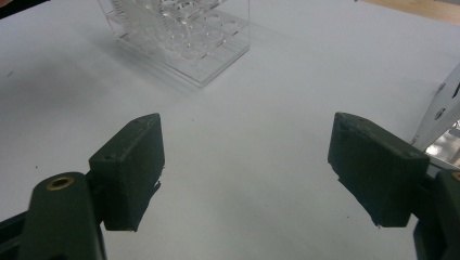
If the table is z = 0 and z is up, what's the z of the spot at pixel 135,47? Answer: 0.0 cm.
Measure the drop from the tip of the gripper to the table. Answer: 6.8 cm.
